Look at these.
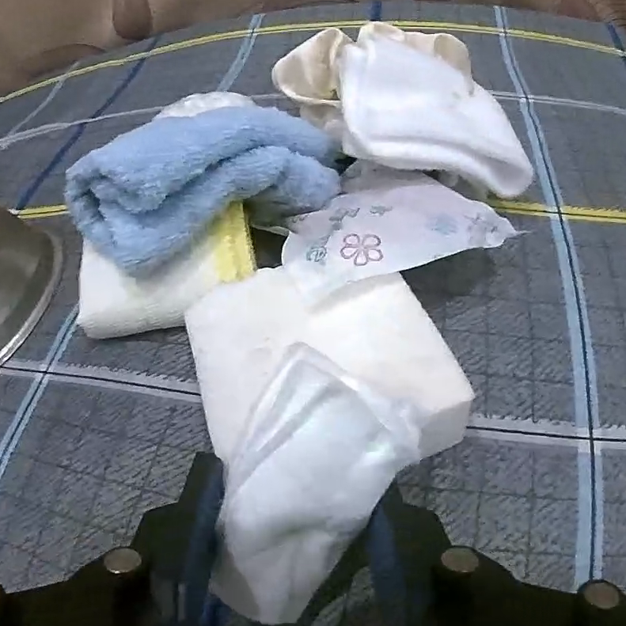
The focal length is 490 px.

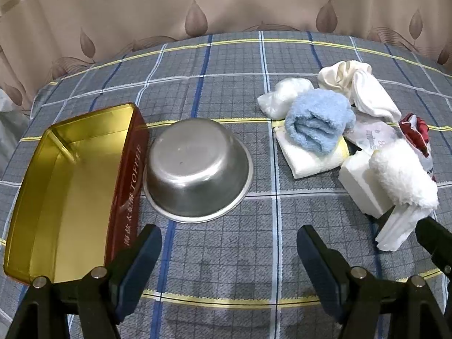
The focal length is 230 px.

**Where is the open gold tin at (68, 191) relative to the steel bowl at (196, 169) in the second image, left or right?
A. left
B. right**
A. left

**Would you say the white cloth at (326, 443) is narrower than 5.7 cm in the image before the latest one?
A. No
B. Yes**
B. Yes

